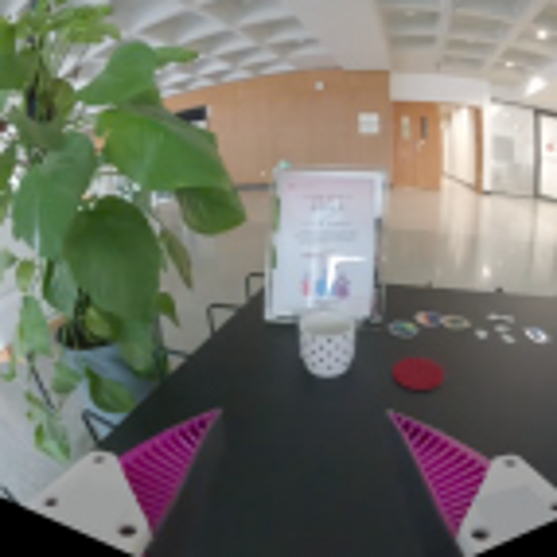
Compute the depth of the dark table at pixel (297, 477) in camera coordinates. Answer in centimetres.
Roughly 34.6 cm.
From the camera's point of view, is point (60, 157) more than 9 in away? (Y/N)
Y.
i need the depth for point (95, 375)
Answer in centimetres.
Roughly 61.5 cm.
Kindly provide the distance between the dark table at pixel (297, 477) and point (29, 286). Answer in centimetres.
Roughly 63.7 cm.
